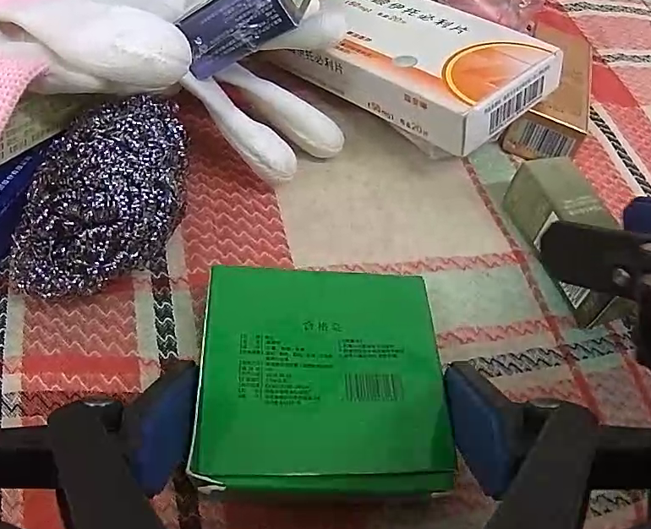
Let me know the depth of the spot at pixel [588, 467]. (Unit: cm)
Maybe 7.8 cm.

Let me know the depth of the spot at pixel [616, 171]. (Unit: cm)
Maybe 25.6 cm.

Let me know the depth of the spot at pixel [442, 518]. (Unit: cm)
Maybe 15.1 cm.

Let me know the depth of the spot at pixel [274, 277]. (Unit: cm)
Maybe 16.2 cm.

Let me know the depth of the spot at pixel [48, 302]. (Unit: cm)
Maybe 17.1 cm.

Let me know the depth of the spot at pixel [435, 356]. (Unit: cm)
Maybe 15.1 cm.

